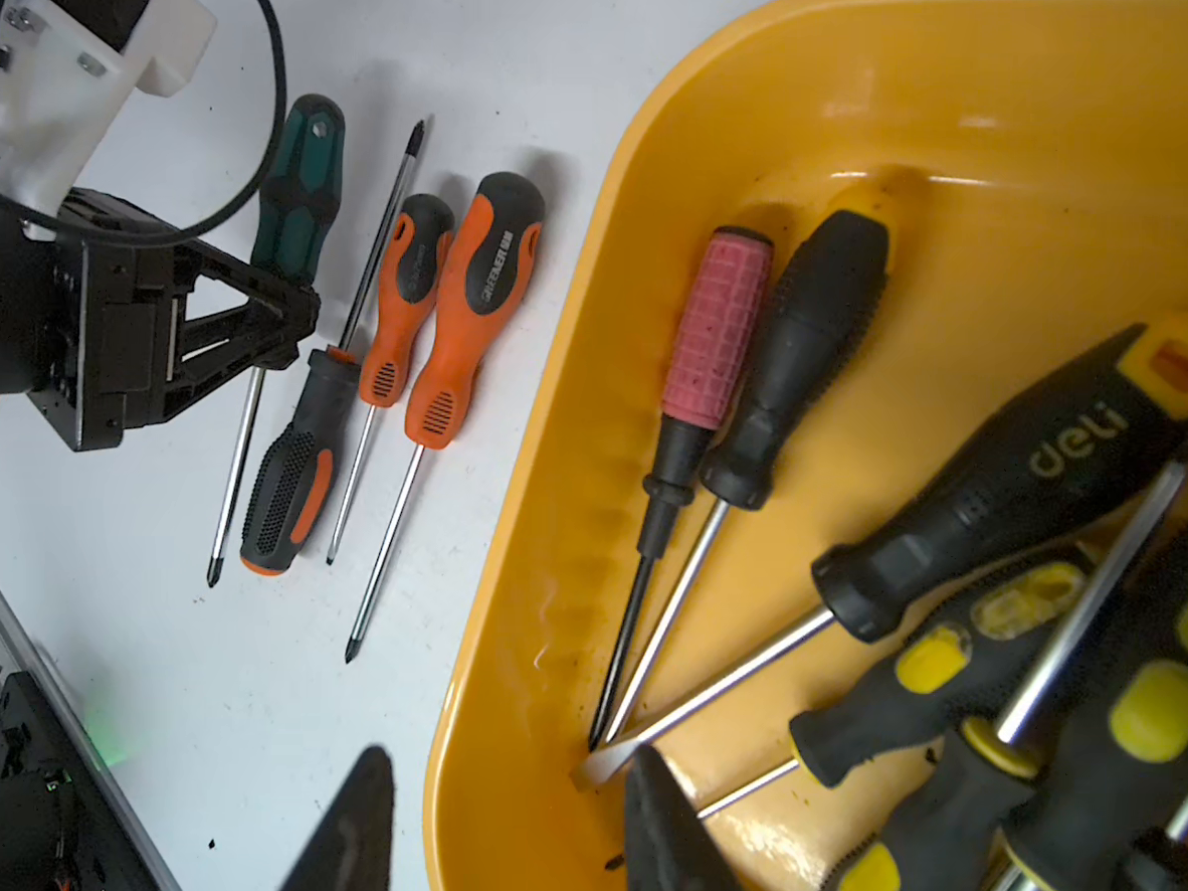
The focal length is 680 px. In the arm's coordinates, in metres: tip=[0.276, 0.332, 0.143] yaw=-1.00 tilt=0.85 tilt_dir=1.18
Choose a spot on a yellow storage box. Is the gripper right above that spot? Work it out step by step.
Yellow storage box: pixel (534, 527)
Going straight down, the gripper lands at: (732, 659)
Offset right in the image ≈ -0.037 m
Offset up in the image ≈ 0.035 m
Image right, in the arm's axes = (cos(yaw), sin(yaw)) = (cos(-1.00), sin(-1.00)) = (0.540, -0.841)
Image up, in the arm's axes = (-sin(yaw), cos(yaw)) = (0.841, 0.540)
Move = offset right × image right + offset up × image up = -0.037 × (0.540, -0.841) + 0.035 × (0.841, 0.540) = (0.009, 0.050) m
New position = tip + move = (0.276, 0.332) + (0.009, 0.050) = (0.285, 0.382) m
Length of the move = √(0.009² + 0.050²) = 0.051 m
Lined up (within 0.02 m)? 0.051 ≥ 0.02, so no
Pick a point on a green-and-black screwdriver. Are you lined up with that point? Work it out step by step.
Green-and-black screwdriver: pixel (305, 192)
Going straight down, the gripper lands at: (732, 659)
Offset right in the image ≈ -0.146 m
Offset up in the image ≈ 0.157 m
Image right, in the arm's axes = (cos(yaw), sin(yaw)) = (cos(-1.00), sin(-1.00)) = (0.540, -0.841)
Image up, in the arm's axes = (-sin(yaw), cos(yaw)) = (0.841, 0.540)
Move = offset right × image right + offset up × image up = -0.146 × (0.540, -0.841) + 0.157 × (0.841, 0.540) = (0.053, 0.208) m
New position = tip + move = (0.276, 0.332) + (0.053, 0.208) = (0.329, 0.540) m
Length of the move = √(0.053² + 0.208²) = 0.215 m
Lined up (within 0.02 m)? 0.215 ≥ 0.02, so no
